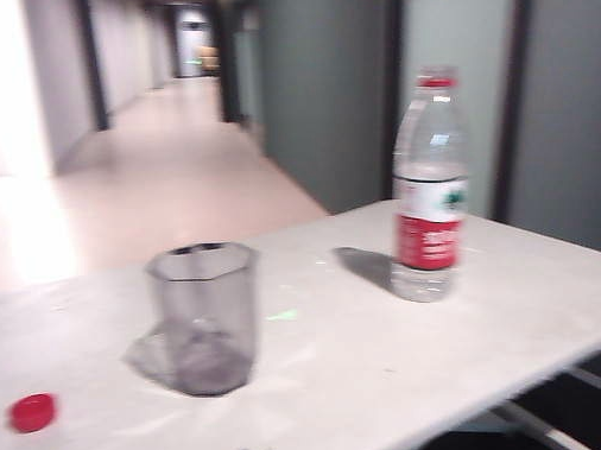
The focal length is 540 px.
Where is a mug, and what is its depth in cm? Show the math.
Location: (203, 316)
Edge pixels: (201, 243), (201, 394)
Span in pixels = 394 - 243 = 151 px
True span ≈ 12.1 cm
Depth = focal length × true span / span in pixels = 540 × 12.1 / 151 = 43.3 cm
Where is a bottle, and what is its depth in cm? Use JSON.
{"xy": [428, 190], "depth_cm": 51.1}
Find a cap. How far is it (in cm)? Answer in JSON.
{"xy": [31, 412], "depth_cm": 39.8}
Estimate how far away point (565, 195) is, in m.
1.421
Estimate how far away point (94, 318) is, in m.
0.566
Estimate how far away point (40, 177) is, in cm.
545.6
